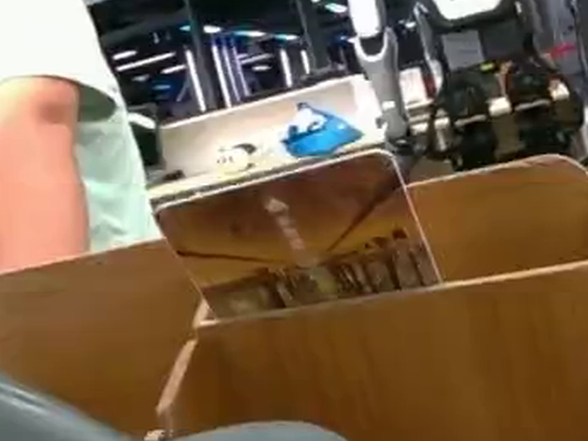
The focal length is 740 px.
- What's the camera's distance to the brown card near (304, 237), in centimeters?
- about 15.4 centimeters
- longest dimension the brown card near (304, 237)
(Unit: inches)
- about 2.0 inches
